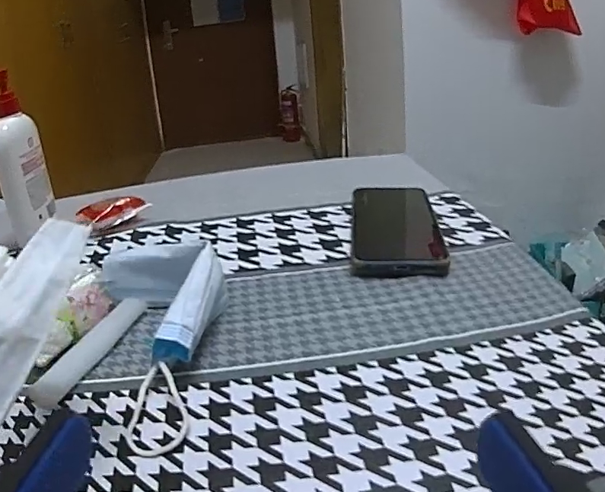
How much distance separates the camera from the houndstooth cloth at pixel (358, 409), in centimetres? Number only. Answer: 23.5
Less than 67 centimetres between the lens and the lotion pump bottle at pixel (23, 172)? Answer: Yes
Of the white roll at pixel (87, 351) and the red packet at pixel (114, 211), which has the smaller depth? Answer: white roll
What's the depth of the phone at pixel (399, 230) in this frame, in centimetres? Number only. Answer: 39.8
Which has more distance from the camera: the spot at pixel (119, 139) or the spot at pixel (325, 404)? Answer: spot at pixel (119, 139)
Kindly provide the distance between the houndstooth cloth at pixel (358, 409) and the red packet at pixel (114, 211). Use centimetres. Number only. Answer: 34.9
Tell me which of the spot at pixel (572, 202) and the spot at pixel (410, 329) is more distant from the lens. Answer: spot at pixel (572, 202)
